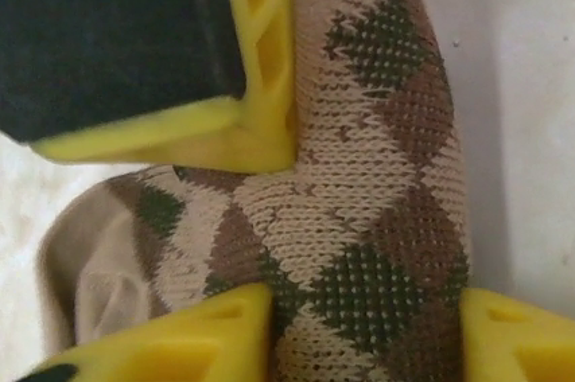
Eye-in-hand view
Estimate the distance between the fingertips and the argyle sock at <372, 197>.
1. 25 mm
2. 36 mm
1.
